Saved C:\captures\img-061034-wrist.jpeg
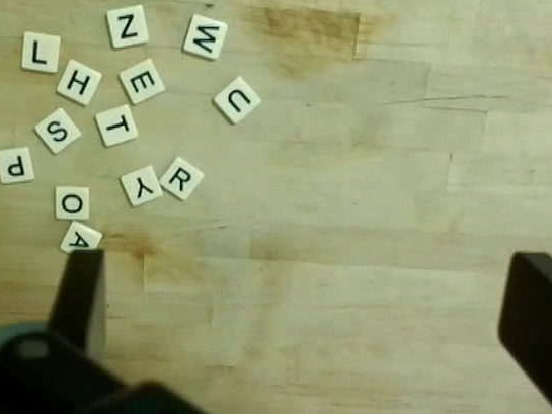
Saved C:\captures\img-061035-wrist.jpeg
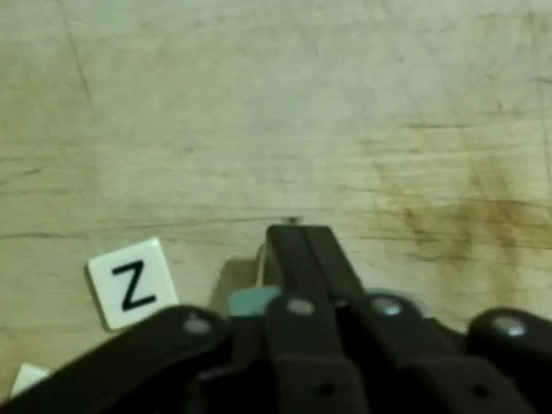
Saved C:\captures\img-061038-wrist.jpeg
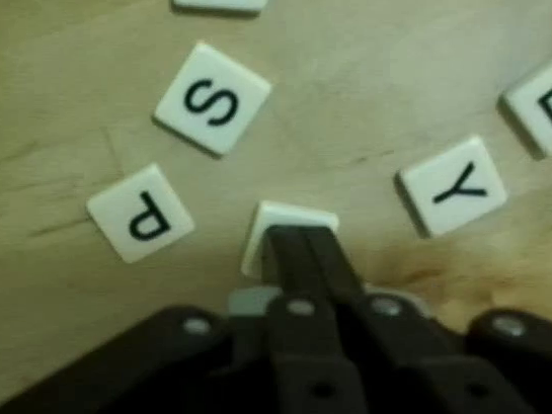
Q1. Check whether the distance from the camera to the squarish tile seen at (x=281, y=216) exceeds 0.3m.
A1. Nope.

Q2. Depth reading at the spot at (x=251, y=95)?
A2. 0.157m.

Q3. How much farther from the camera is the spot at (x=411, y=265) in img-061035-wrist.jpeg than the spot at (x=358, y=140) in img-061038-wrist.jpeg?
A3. 0.030m.

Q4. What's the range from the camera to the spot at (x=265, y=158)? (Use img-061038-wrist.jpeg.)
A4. 0.167m.

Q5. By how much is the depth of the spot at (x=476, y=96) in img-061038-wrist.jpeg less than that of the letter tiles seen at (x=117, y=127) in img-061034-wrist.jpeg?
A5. 0.221m.

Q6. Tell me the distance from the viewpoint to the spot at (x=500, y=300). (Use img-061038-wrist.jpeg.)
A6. 0.194m.

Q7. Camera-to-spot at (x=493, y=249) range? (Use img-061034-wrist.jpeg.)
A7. 0.446m.

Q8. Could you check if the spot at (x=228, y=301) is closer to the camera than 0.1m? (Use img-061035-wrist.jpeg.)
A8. Nope.

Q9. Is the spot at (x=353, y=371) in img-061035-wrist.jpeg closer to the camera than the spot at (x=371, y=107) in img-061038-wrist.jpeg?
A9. Yep.

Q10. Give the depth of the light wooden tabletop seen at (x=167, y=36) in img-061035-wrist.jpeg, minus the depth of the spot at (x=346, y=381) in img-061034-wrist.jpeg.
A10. -0.285m.

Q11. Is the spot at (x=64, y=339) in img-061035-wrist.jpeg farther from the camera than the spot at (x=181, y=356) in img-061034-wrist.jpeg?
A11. Nope.

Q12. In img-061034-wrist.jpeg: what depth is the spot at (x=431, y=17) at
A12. 0.397m.

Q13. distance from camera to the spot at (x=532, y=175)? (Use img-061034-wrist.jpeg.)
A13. 0.433m.

